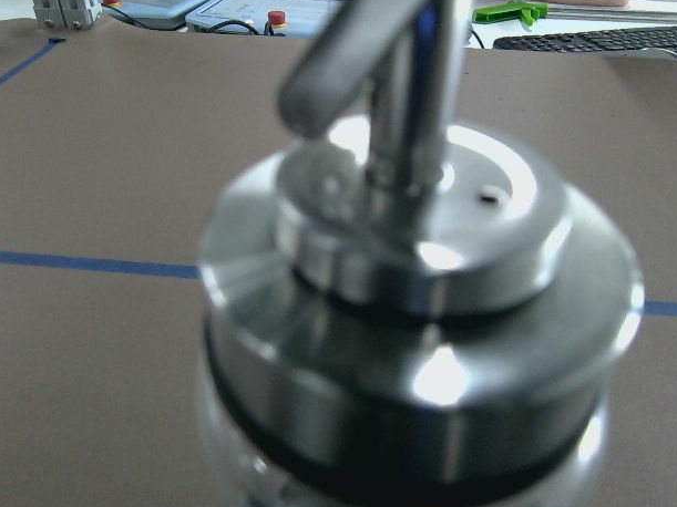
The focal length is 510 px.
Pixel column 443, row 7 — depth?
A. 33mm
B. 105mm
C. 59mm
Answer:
B
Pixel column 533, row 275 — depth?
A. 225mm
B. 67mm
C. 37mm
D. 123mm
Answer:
D
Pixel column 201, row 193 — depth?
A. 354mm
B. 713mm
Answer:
A
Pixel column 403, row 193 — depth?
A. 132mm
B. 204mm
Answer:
A
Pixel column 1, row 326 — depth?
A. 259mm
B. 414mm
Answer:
A
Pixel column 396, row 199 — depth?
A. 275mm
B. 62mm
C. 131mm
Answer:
C
